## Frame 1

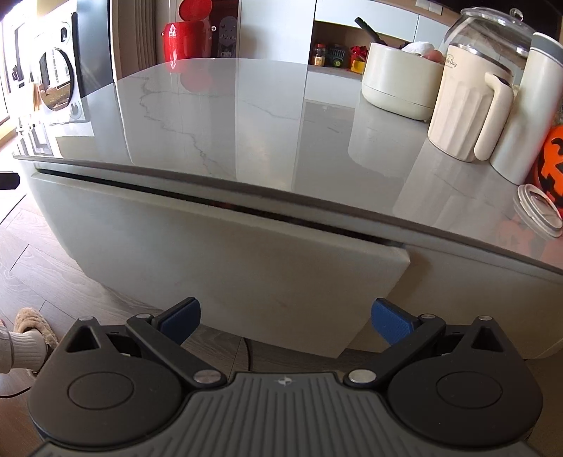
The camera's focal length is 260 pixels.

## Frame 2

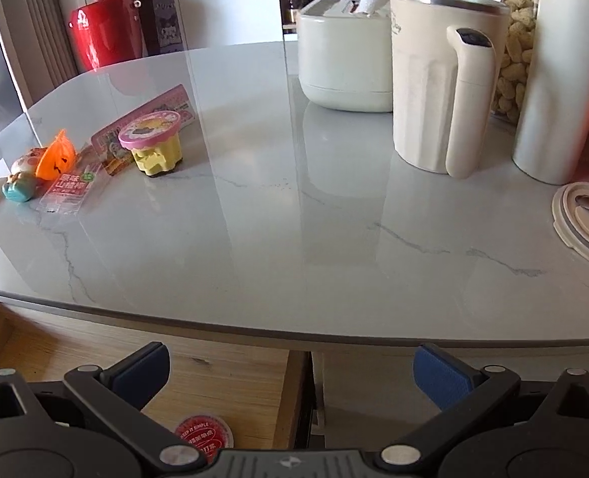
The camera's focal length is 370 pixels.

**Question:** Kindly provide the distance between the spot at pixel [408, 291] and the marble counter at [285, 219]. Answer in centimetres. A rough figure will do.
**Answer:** 9 centimetres.

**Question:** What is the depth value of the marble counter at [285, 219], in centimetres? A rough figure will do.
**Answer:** 24 centimetres.

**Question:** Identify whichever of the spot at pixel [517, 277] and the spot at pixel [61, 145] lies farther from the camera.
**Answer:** The spot at pixel [61, 145].

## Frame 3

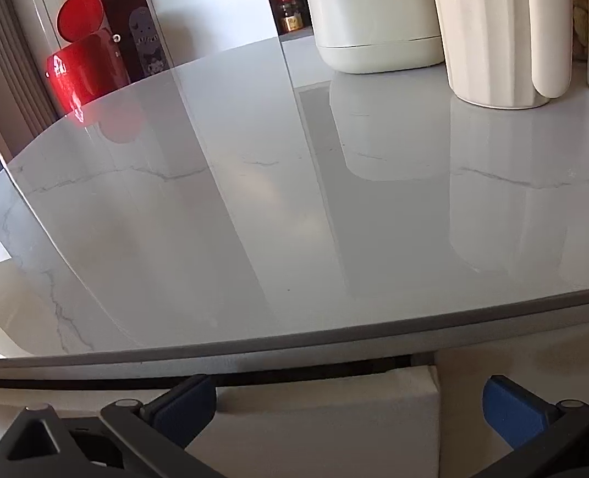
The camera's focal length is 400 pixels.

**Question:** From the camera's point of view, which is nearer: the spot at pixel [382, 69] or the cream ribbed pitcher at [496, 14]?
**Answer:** The cream ribbed pitcher at [496, 14].

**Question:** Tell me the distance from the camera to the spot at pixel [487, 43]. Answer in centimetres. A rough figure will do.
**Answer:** 23 centimetres.

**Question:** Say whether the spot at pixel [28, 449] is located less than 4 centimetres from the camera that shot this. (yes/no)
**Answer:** No.

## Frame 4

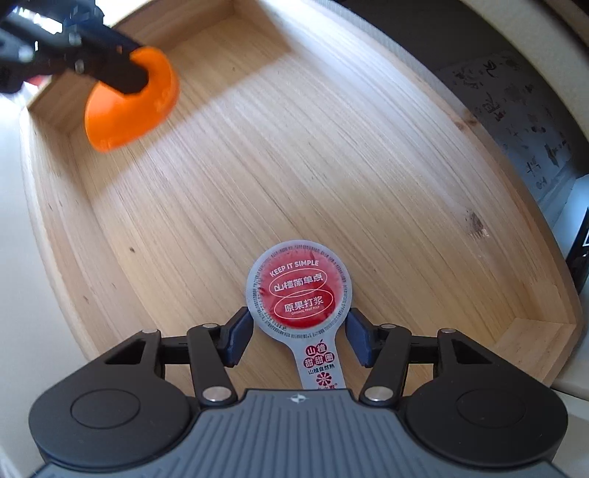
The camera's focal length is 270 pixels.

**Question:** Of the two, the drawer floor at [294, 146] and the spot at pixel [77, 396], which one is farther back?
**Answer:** The drawer floor at [294, 146].

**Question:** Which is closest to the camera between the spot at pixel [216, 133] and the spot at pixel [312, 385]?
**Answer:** The spot at pixel [312, 385].

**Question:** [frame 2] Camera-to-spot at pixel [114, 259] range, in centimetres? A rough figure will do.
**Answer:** 23 centimetres.

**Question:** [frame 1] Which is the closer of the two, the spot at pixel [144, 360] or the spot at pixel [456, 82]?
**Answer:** The spot at pixel [144, 360].

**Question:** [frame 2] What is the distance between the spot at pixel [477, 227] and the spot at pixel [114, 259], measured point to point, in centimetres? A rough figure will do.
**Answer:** 23 centimetres.

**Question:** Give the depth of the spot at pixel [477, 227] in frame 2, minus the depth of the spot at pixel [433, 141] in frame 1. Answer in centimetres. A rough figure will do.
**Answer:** -7 centimetres.

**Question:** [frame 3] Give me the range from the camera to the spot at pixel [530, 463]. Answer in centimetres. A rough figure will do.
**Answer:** 6 centimetres.

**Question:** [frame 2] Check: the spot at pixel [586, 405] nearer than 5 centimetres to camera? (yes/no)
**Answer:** No.

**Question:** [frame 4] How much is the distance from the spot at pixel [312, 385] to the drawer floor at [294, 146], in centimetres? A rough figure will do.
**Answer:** 14 centimetres.

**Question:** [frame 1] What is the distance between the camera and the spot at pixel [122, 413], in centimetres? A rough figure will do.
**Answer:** 4 centimetres.

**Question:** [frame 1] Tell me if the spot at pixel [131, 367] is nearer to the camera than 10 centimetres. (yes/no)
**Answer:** Yes.

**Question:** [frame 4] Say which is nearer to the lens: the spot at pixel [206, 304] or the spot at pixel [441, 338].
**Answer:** The spot at pixel [441, 338].

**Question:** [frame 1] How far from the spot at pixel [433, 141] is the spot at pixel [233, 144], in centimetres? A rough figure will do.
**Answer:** 25 centimetres.

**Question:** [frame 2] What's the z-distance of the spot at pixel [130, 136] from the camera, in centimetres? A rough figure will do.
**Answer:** 27 centimetres.

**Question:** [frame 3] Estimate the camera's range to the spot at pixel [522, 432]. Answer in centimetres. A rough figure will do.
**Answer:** 9 centimetres.

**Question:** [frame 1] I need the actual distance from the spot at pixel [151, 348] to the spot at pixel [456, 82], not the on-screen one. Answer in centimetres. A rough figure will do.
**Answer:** 37 centimetres.

